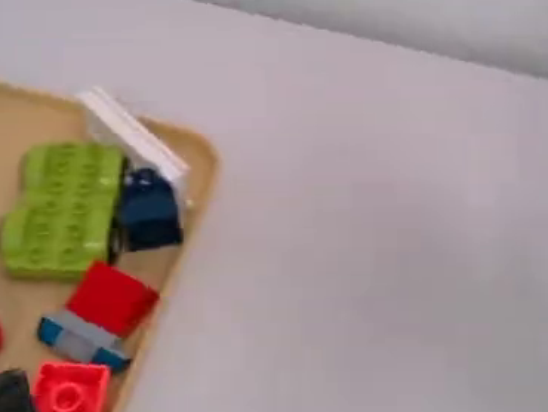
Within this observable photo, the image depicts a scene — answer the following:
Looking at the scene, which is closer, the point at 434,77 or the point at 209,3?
the point at 434,77

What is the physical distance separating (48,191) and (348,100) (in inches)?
9.59

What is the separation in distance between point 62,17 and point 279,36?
0.186 m

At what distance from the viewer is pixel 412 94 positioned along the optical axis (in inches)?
19.15

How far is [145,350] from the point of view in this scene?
0.310 metres

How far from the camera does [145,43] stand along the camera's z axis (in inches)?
19.23

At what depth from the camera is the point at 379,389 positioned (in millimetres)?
318

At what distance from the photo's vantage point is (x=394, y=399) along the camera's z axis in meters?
0.315

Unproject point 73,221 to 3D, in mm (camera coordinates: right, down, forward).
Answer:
(-112, 8, 333)

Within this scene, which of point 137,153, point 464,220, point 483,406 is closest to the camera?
point 483,406

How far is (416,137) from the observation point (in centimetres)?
45.2

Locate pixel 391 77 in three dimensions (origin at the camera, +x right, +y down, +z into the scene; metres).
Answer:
(0.103, -0.112, 0.497)

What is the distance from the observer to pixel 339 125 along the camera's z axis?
17.73 inches

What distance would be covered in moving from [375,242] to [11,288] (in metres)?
0.219

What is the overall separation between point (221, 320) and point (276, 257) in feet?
0.181

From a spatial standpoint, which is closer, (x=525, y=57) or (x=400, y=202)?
(x=400, y=202)

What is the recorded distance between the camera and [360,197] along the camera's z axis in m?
0.405

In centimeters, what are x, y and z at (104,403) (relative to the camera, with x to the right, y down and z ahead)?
(-8.0, 9.3, 28.2)

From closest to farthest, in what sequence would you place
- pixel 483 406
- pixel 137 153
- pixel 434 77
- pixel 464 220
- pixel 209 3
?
pixel 483 406, pixel 137 153, pixel 464 220, pixel 434 77, pixel 209 3

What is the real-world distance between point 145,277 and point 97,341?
2.12 inches

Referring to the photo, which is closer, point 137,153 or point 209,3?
point 137,153

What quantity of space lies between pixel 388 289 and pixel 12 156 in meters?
0.260

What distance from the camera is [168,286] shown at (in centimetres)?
33.1
